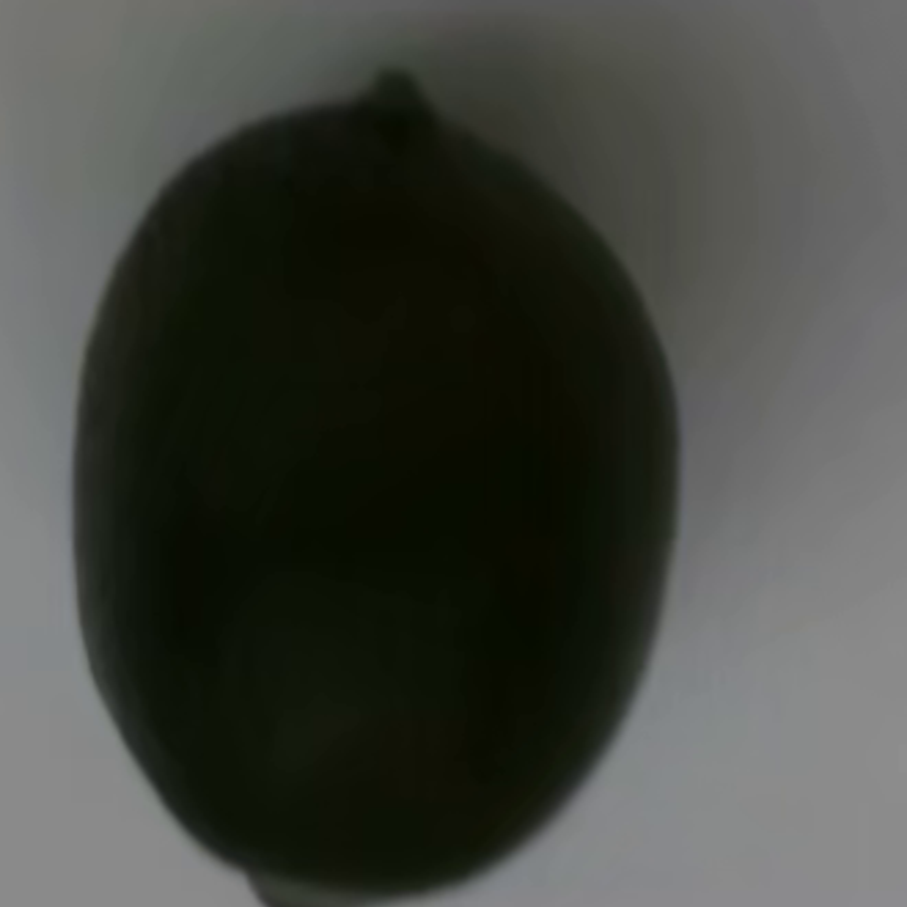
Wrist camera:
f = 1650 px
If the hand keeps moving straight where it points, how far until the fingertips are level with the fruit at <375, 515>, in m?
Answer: ~0.028 metres
